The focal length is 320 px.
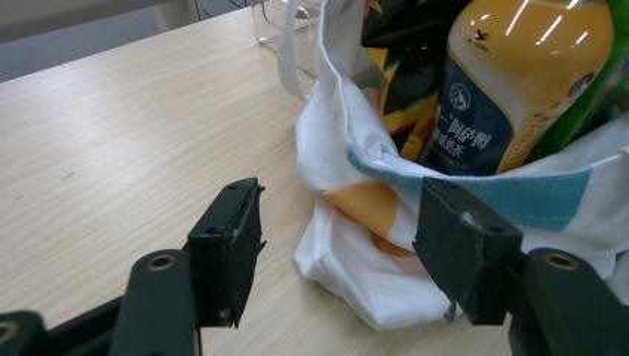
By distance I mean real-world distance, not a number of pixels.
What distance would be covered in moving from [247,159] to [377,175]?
135 millimetres

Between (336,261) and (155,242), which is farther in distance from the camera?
(155,242)

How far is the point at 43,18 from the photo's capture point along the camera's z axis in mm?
1158

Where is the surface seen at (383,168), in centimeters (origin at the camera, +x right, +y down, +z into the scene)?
(3.2, -0.5, 14.8)

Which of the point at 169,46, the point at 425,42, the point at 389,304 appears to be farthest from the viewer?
the point at 169,46

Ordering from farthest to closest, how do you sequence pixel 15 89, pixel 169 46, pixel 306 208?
pixel 169 46
pixel 15 89
pixel 306 208

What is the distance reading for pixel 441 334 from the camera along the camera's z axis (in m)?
0.170

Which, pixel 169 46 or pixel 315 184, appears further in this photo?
pixel 169 46

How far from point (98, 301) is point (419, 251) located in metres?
0.181

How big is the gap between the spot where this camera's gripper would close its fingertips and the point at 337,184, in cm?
5.6

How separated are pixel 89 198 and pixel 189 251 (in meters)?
0.213

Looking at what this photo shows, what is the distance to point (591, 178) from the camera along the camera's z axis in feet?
0.373

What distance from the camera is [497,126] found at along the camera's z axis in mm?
143

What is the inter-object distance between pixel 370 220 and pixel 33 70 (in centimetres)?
211.1

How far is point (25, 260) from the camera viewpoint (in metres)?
0.200

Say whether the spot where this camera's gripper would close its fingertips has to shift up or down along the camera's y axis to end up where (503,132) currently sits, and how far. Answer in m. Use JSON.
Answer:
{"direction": "up", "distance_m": 0.028}

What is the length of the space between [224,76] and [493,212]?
0.331 meters

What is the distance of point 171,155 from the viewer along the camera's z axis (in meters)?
0.265

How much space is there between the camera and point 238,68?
1.195ft

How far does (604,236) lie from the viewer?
0.134 metres

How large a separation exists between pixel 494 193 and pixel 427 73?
0.315ft

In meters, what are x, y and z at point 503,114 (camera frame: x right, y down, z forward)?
(0.082, -0.027, 0.138)

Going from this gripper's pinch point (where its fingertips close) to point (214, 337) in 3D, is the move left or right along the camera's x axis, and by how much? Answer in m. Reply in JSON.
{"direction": "left", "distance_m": 0.062}

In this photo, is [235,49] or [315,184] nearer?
[315,184]

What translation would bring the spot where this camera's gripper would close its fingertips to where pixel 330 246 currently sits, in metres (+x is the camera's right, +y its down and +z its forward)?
(-0.001, 0.028, 0.055)

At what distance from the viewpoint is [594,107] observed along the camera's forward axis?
0.524ft

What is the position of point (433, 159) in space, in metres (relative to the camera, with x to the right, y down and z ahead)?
(0.067, -0.011, 0.179)
